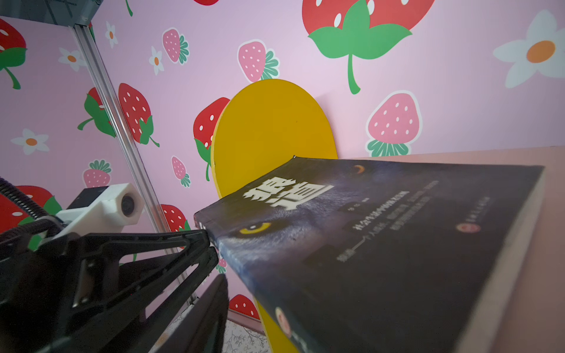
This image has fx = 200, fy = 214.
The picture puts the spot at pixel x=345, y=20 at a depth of 280 mm.
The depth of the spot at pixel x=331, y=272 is 79 mm.
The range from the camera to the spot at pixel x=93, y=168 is 619 mm.
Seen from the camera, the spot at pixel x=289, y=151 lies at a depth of 275 mm.
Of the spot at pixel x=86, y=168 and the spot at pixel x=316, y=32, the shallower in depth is the spot at pixel x=316, y=32.
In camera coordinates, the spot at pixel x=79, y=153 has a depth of 597 mm.
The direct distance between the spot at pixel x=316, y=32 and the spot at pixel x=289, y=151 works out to 182 mm.
